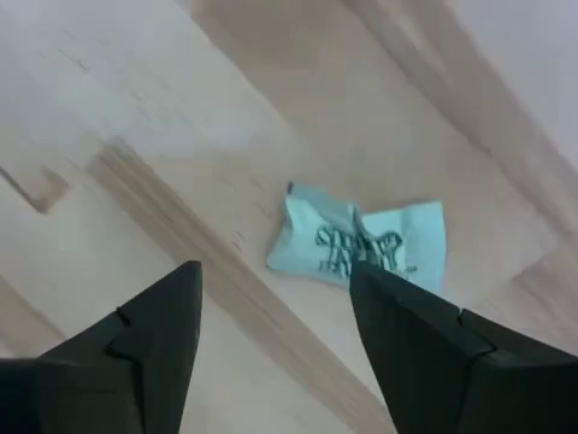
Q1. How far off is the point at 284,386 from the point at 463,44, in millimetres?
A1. 142 mm

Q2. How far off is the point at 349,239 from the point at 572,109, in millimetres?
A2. 85 mm

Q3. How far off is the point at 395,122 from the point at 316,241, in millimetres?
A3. 49 mm

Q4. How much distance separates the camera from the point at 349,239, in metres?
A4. 0.139 m

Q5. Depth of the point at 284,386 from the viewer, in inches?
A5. 6.4 in

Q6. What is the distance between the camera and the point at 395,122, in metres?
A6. 0.138 m

